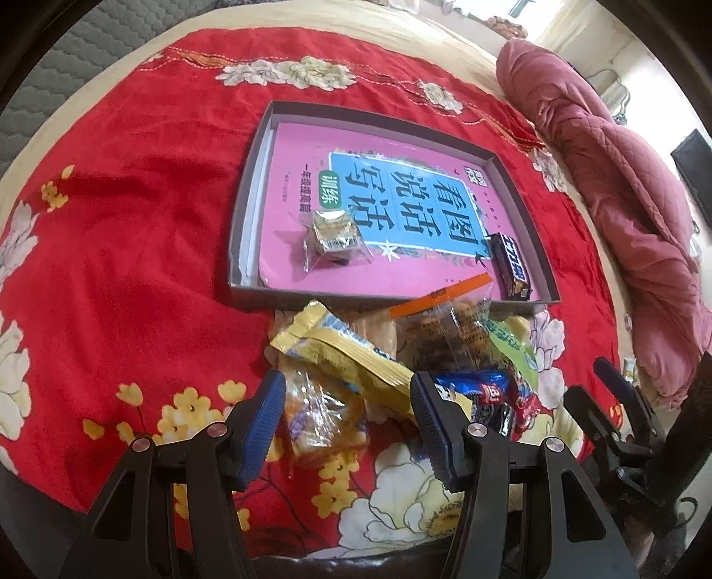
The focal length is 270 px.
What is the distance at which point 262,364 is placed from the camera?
0.164m

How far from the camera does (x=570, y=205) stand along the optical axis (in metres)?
0.402

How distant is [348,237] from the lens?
0.189m

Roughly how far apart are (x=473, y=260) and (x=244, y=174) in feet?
0.712

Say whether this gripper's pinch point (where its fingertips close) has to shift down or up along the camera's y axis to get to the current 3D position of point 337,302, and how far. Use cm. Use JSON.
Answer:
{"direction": "up", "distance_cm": 3.6}

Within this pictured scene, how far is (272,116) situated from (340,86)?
139 millimetres

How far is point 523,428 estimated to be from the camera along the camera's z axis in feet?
0.623

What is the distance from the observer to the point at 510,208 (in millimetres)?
290

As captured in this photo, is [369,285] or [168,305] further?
[369,285]

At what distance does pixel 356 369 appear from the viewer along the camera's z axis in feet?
0.431

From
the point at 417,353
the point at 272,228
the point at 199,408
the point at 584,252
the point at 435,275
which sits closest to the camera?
the point at 199,408

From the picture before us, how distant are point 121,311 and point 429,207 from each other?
0.281 m

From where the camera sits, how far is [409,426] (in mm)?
179

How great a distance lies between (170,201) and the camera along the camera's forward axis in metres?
0.183

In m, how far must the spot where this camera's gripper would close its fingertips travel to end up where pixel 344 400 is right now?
0.024

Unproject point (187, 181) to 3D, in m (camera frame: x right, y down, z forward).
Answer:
(-0.141, -0.107, 0.189)

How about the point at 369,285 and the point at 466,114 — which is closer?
the point at 369,285

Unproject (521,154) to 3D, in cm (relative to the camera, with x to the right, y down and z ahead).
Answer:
(32.5, -28.7, 38.9)

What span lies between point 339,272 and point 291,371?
87mm

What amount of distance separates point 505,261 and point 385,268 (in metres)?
0.131

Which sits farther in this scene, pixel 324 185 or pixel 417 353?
pixel 324 185

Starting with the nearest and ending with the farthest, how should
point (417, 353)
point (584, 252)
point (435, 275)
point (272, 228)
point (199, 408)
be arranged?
point (199, 408) < point (417, 353) < point (272, 228) < point (435, 275) < point (584, 252)

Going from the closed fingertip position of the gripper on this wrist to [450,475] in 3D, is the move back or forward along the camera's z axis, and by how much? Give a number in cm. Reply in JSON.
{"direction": "back", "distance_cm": 6.8}

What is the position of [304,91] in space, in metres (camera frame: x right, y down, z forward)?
(-0.062, -0.286, 0.283)

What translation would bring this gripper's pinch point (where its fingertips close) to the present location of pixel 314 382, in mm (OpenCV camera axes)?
(-19, 7, 15)

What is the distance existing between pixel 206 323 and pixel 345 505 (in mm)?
143

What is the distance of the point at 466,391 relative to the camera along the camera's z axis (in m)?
0.154
